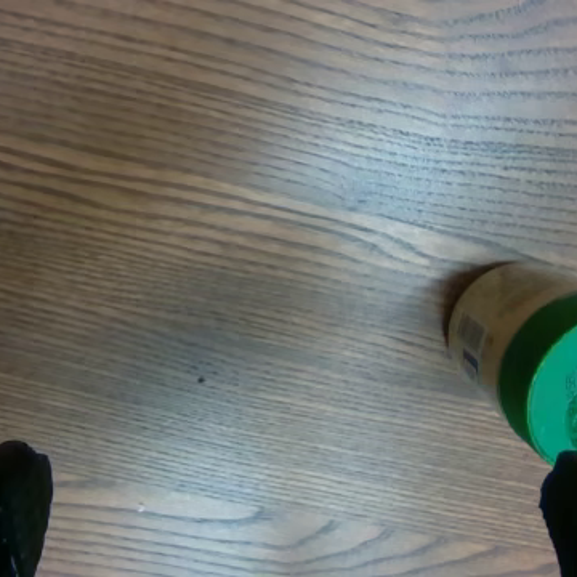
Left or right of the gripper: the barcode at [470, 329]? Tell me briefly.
To reach the barcode at [470, 329], the hand has to go right.
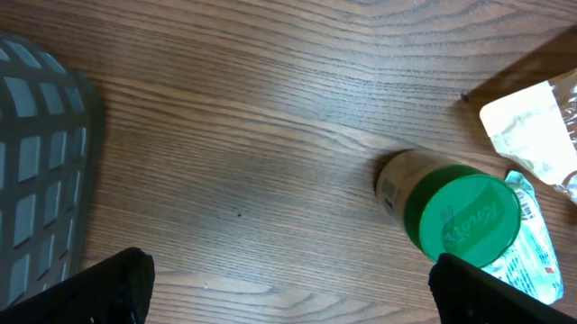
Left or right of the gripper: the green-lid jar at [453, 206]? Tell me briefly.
To reach the green-lid jar at [453, 206], the hand has to go right.
